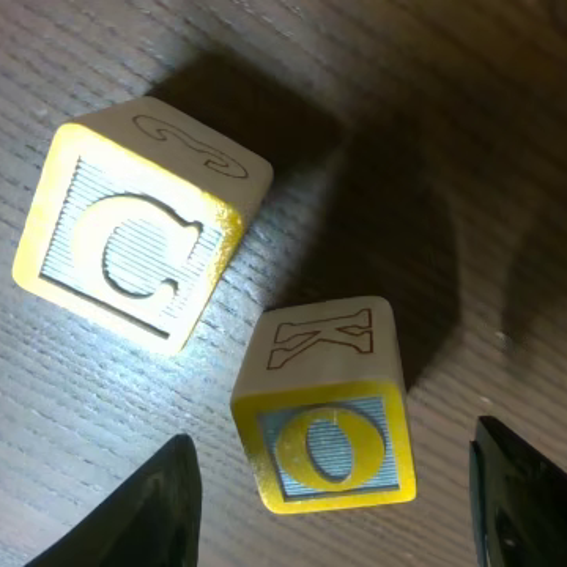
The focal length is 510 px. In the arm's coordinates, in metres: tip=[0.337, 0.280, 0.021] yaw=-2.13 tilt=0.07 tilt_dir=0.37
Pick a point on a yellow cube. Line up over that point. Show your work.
Yellow cube: at (153, 188)
Spot straight below the gripper: (319, 468)
Gap right in the picture ≈ -0.025 m
Gap up in the picture ≈ 0.053 m
Picture right, in the arm's axes = (cos(yaw), sin(yaw)) = (cos(-2.13), sin(-2.13)) = (-0.531, -0.848)
Picture up, in the arm's axes = (-sin(yaw), cos(yaw)) = (0.848, -0.531)
Move = gap right × picture right + gap up × picture up = -0.025 × (-0.531, -0.848) + 0.053 × (0.848, -0.531) = (0.058, -0.007) m
Goal = tip + move = (0.337, 0.280) + (0.058, -0.007) = (0.395, 0.273) m
Distance to move = √(0.058² + (-0.007)²) = 0.058 m
Lined up to begin with (within 0.02 m)? 0.058 ≥ 0.02, so no
